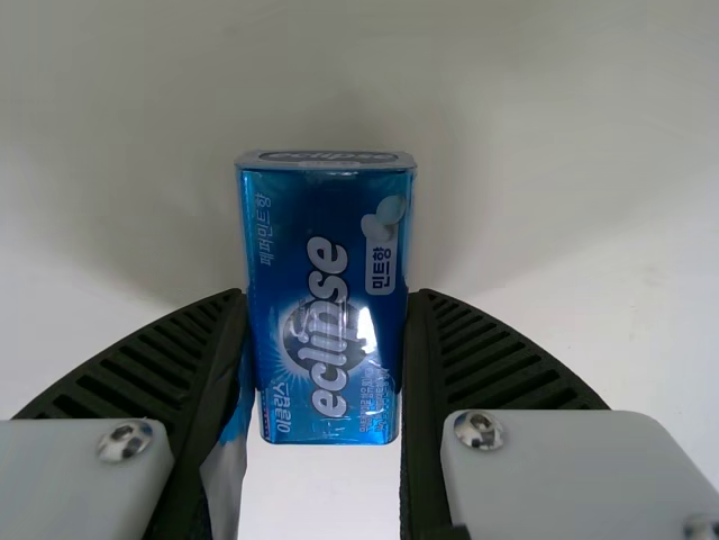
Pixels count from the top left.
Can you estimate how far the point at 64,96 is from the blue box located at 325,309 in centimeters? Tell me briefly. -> About 8.0 centimeters apart.
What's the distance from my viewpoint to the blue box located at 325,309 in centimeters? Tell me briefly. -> Estimated at 10.4 centimeters.
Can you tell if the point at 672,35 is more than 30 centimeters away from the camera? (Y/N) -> N
